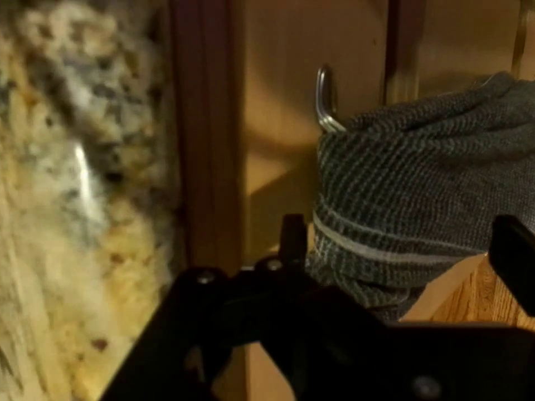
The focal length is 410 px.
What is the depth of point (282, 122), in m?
0.169
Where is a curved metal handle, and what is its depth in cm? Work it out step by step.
Pixel: (325, 109)
Edge pixels: (318, 71), (333, 131)
Span in the image = √((333 - 318)² + (131 - 71)²) = 62 px
Physical span ≈ 2.8 cm
Distance from the camera = focal length · physical span / span in the image = 410 · 2.8 / 62 = 18.5 cm
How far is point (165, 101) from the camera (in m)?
0.102
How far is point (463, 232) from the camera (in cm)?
22.2
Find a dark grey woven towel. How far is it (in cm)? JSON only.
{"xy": [447, 160], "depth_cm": 20.2}
